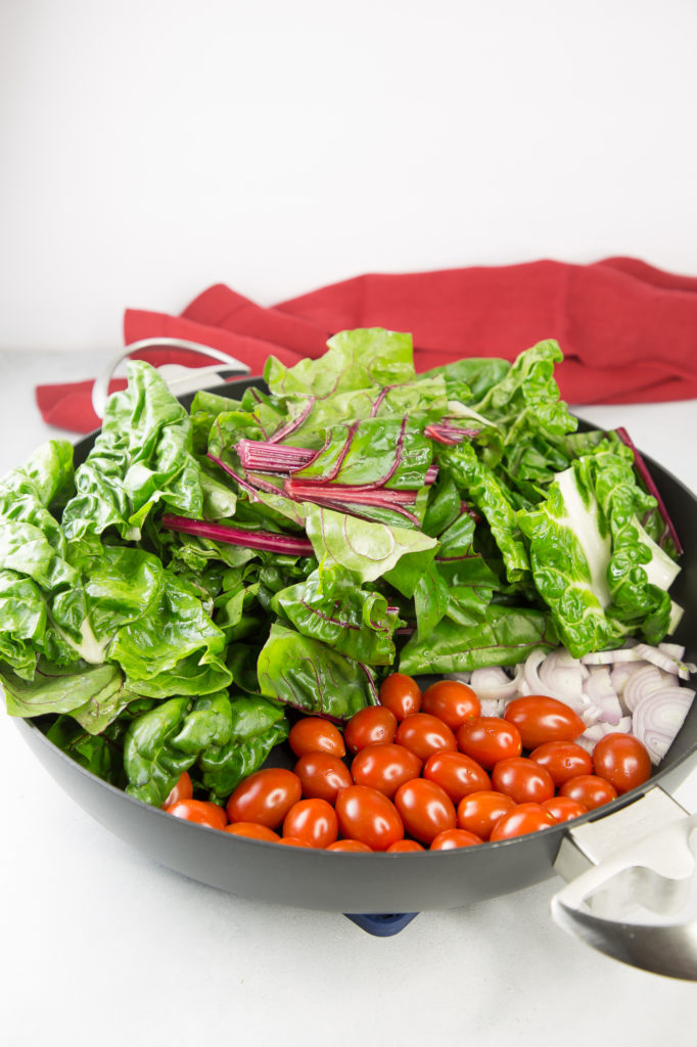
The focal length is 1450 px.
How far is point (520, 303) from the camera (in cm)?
94.0
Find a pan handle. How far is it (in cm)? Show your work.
Pixel: (164, 344)
Edge pixels: (94, 379), (245, 364)
Size in the image = √((245 − 94)² + (379 − 364)²) = 152 px
True size ≈ 8.2 cm
Depth = focal length × true size ÷ size in the image = 1450 × 8.2 ÷ 152 = 78.2 cm
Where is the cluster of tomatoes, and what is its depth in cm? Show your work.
Pixel: (424, 774)
Edge pixels: (169, 803), (646, 753)
Size in the image = √((646 − 169)² + (803 − 753)²) = 480 px
True size ≈ 19.5 cm
Depth = focal length × true size ÷ size in the image = 1450 × 19.5 ÷ 480 = 58.9 cm
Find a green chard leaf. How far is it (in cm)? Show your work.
Pixel: (600, 556)
Edge pixels: (578, 460), (616, 644)
Size in the image = √((616 − 578)² + (644 − 460)²) = 188 px
True size ≈ 8.6 cm
Depth = focal length × true size ÷ size in the image = 1450 × 8.6 ÷ 188 = 66.3 cm
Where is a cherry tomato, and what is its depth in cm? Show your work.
Pixel: (543, 721)
Edge pixels: (505, 712), (584, 729)
Size in the image = √((584 − 505)² + (729 − 712)²) = 81 px
True size ≈ 3.5 cm
Depth = focal length × true size ÷ size in the image = 1450 × 3.5 ÷ 81 = 62.7 cm
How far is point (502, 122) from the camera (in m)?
0.93
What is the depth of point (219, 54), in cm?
87.5
